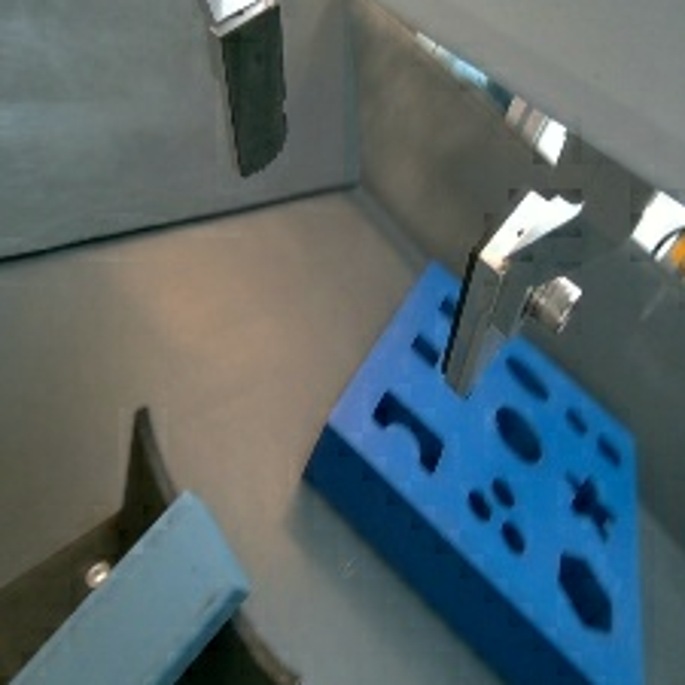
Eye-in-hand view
The spot at pixel (x=248, y=22) and the spot at pixel (x=95, y=59) differ in depth, and the closer of them is the spot at pixel (x=248, y=22).
Between the spot at pixel (x=385, y=503) and the spot at pixel (x=144, y=309), the more distant from the lens is the spot at pixel (x=144, y=309).
In camera coordinates, the spot at pixel (x=488, y=656) has a depth of thirty-two centimetres.
distance from the spot at pixel (x=345, y=199) to the spot at pixel (x=488, y=656) is roughly forty-one centimetres
The estimated distance from the spot at pixel (x=385, y=503) to the spot at pixel (x=248, y=22) is twenty-four centimetres.
The range from the camera to the spot at pixel (x=345, y=199) is fifty-nine centimetres.
The spot at pixel (x=181, y=592) has a depth from the camera of nineteen centimetres.
